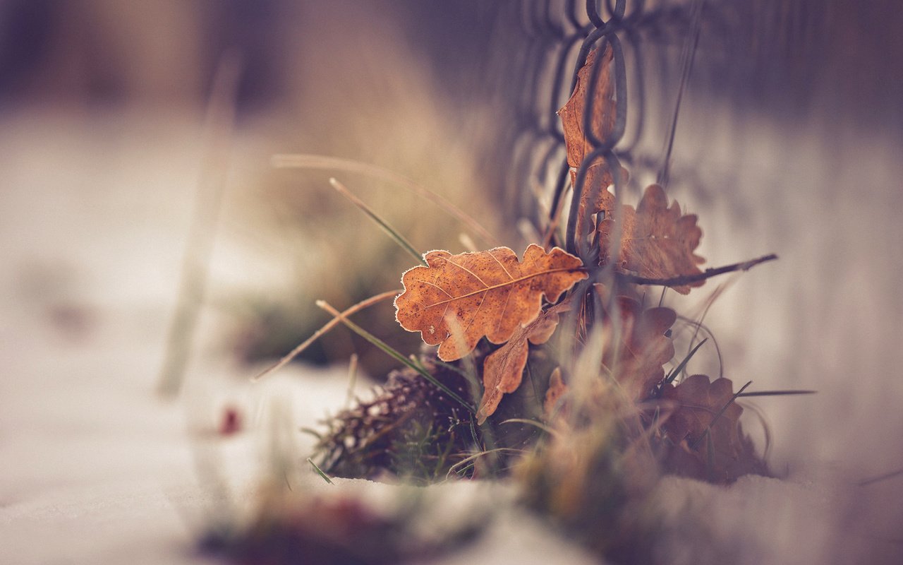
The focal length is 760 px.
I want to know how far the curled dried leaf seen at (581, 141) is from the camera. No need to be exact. 33 cm
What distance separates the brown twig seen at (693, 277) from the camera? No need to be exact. 30 cm
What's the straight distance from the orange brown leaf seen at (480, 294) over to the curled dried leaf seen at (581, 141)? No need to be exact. 8 cm
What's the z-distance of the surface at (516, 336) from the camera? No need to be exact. 32 cm
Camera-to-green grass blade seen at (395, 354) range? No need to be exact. 34 cm
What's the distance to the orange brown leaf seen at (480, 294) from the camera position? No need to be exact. 32 cm
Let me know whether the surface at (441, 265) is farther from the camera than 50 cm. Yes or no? No
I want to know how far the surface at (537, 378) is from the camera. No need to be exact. 35 cm
